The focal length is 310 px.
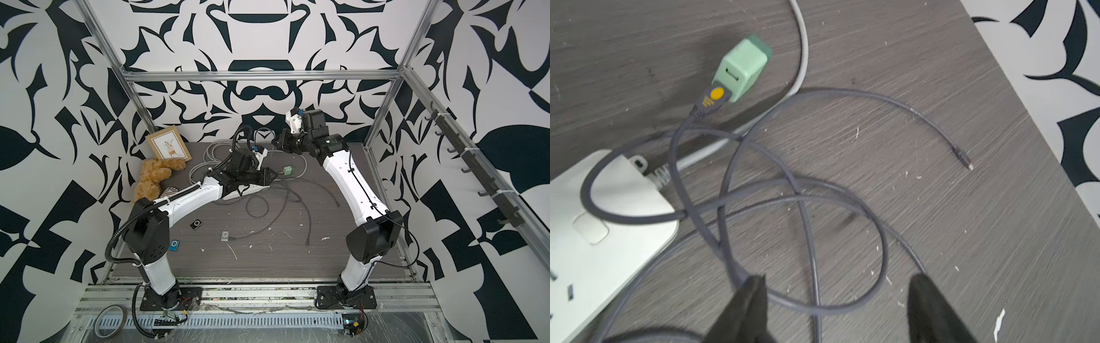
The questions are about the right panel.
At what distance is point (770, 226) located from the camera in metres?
0.28

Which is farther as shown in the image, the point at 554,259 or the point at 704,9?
the point at 704,9

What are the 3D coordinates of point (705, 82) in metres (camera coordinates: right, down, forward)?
(-0.109, -0.077, 0.281)

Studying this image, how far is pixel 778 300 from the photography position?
22.3 cm

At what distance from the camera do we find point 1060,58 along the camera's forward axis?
49.8 centimetres

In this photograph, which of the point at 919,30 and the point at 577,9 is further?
the point at 919,30

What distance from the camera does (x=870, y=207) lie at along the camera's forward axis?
33.3cm

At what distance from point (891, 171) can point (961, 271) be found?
13.1cm

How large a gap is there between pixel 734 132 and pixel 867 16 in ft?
0.82

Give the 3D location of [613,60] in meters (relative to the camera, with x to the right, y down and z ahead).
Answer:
(-0.173, -0.086, 0.250)

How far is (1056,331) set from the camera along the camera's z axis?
0.41m

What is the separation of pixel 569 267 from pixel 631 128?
98 mm

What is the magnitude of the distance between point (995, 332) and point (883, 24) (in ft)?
1.23

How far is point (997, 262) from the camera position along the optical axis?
399mm

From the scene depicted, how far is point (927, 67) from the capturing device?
17.11 inches

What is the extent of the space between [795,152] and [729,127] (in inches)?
2.56

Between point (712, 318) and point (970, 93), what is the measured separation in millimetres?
429

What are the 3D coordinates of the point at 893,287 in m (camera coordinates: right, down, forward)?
(0.067, 0.102, 0.324)

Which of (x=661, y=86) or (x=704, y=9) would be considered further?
(x=704, y=9)

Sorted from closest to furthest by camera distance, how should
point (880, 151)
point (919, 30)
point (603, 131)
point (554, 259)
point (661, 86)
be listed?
point (554, 259) < point (603, 131) < point (661, 86) < point (880, 151) < point (919, 30)

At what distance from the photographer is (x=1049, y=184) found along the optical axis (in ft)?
1.63

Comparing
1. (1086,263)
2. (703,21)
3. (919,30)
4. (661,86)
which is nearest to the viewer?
(661,86)

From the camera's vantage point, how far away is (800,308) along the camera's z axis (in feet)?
0.75
